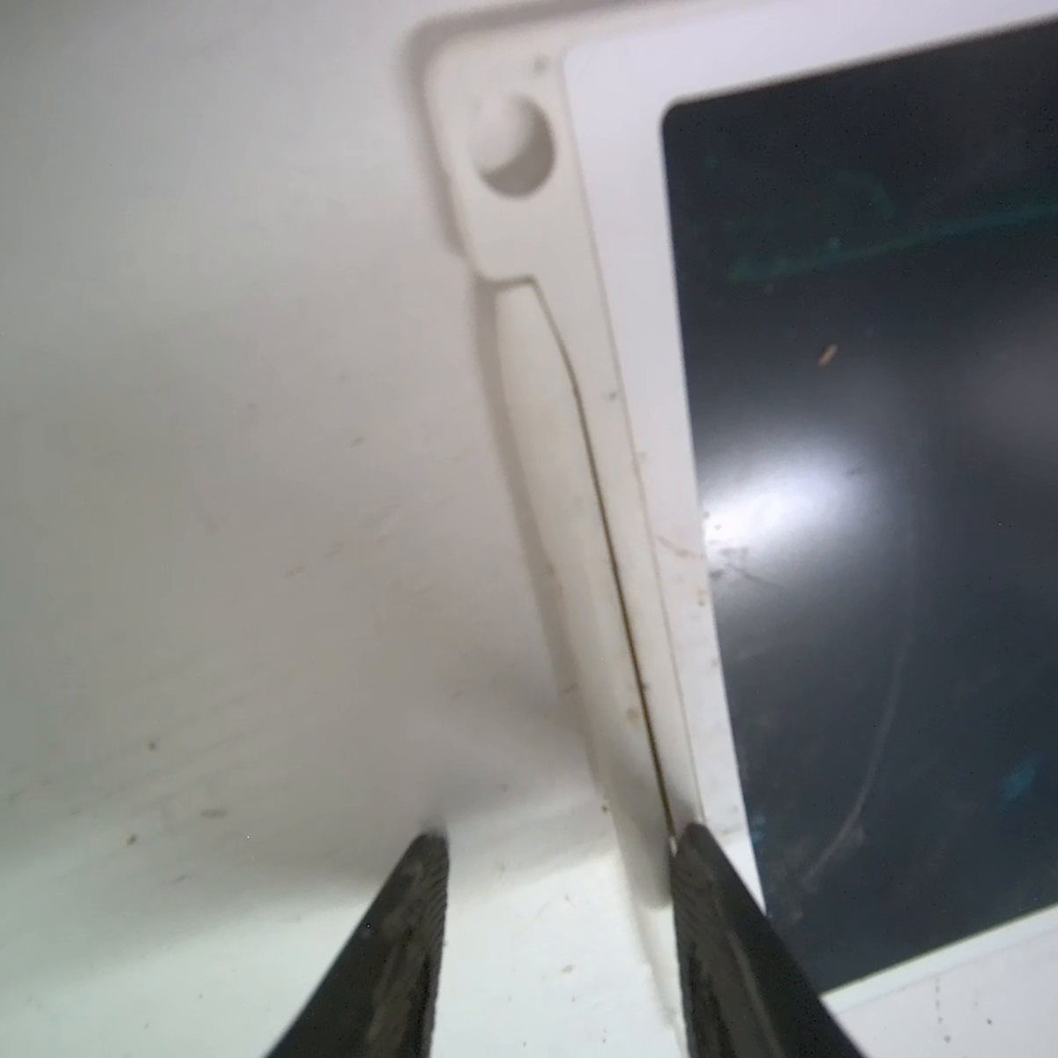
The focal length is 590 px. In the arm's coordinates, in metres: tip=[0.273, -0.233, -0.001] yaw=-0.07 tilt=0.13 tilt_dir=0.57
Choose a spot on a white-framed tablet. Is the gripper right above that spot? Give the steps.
White-framed tablet: pixel (573, 233)
Going straight down, the gripper lands at: (561, 857)
Gap right in the image ≈ 0.002 m
Gap up in the image ≈ 0.085 m
Image right, in the arm's axes = (cos(yaw), sin(yaw)) = (cos(-0.07), sin(-0.07)) = (0.998, -0.070)
Image up, in the arm's axes = (-sin(yaw), cos(yaw)) = (0.070, 0.998)
Move = gap right · image right + gap up · image up = 0.002 · (0.998, -0.070) + 0.085 · (0.070, 0.998) = (0.008, 0.085) m
Target = tip + move = (0.273, -0.233) + (0.008, 0.085) = (0.281, -0.148) m
Length of the move = √(0.008² + 0.085²) = 0.085 m
Lined up (within 0.02 m)? 0.085 ≥ 0.02, so no
